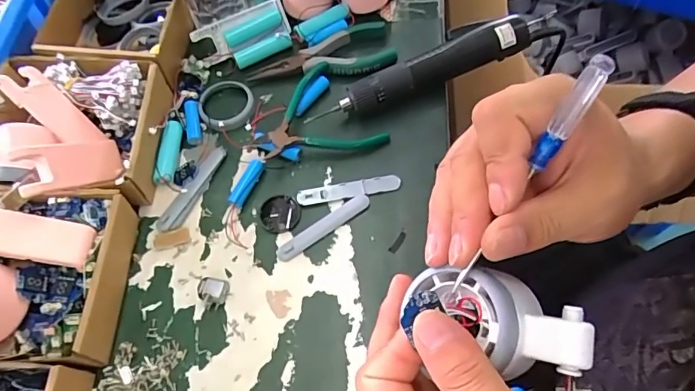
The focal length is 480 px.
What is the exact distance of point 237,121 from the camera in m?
0.487

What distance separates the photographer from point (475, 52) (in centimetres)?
47.5

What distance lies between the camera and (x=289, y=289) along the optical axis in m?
0.408

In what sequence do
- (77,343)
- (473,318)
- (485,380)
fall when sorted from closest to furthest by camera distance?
(485,380), (473,318), (77,343)

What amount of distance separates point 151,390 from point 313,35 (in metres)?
0.381

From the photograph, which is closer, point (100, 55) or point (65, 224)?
point (65, 224)

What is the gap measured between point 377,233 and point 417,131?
12.3 cm

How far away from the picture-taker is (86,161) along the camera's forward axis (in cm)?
41.6

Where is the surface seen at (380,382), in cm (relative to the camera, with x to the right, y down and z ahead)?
(1.5, 8.5, 21.8)

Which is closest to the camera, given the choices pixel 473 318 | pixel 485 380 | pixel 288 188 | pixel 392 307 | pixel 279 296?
pixel 485 380

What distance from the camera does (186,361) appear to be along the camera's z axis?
38.4 centimetres

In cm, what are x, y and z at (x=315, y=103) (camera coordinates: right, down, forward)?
(-3.3, -9.6, 49.8)

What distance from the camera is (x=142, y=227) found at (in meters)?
0.444

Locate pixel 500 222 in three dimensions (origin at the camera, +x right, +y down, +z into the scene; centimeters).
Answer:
(6.7, 1.2, 20.9)

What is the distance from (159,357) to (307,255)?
145 millimetres

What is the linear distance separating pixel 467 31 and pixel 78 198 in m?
0.395

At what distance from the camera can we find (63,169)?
15.37 inches

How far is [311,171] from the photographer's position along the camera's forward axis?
1.522 feet

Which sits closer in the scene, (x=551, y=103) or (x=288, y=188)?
(x=551, y=103)

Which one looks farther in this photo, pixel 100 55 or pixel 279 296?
pixel 100 55

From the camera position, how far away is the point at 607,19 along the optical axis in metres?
0.999

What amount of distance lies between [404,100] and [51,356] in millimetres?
371

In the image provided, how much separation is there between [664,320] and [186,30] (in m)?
0.513
